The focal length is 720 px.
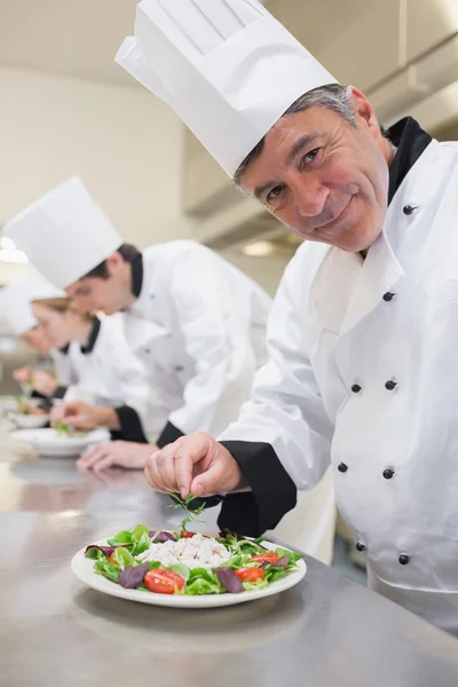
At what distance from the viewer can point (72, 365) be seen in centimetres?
372

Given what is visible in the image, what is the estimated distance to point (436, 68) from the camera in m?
2.26

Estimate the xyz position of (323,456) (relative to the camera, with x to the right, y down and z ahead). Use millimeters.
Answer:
(161, 192, 1221)

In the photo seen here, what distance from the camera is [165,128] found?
506 centimetres

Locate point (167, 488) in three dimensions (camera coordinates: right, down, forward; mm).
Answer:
(-84, 200, 987)

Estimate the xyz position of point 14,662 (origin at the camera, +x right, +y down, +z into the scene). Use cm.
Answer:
(-18, 26, 59)

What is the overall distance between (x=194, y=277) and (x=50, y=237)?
501 millimetres

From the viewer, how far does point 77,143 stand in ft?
15.8

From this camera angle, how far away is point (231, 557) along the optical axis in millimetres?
812

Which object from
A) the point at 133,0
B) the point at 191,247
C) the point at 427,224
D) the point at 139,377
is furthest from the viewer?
the point at 133,0

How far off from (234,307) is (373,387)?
1.02 metres

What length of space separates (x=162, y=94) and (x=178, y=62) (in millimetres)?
95

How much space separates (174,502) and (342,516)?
0.38 meters

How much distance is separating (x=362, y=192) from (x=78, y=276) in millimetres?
1377

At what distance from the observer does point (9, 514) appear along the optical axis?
1.19 m

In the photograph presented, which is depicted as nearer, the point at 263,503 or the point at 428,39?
the point at 263,503

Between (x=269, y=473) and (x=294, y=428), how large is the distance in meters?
0.12

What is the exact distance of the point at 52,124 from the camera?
478 cm

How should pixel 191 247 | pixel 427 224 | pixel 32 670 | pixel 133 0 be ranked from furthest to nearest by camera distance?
pixel 133 0 > pixel 191 247 > pixel 427 224 > pixel 32 670

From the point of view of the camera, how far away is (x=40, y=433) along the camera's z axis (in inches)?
85.9

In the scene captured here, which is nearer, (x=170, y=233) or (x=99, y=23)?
(x=99, y=23)

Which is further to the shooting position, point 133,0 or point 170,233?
point 170,233

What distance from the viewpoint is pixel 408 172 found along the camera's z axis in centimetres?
109
